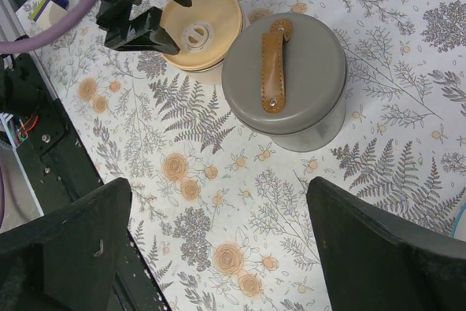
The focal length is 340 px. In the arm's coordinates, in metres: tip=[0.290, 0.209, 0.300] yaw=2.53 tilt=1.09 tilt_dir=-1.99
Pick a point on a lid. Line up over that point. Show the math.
Lid: at (313, 61)
Where the gripper would land: (304, 197)
Error right in the image ≈ 0.034 m
Error up in the image ≈ 0.105 m
Image right, in the arm's axes = (cos(yaw), sin(yaw)) = (cos(2.53), sin(2.53)) = (-0.819, 0.574)
Image up, in the arm's axes = (-sin(yaw), cos(yaw)) = (-0.574, -0.819)
Move = error right × image right + error up × image up = 0.034 × (-0.819, 0.574) + 0.105 × (-0.574, -0.819) = (-0.088, -0.066) m
New position = tip + move = (0.290, 0.209) + (-0.088, -0.066) = (0.202, 0.143) m
Distance to move = √((-0.088)² + (-0.066)²) = 0.110 m
Lined up before moving (within 0.02 m)? 0.110 ≥ 0.02, so no
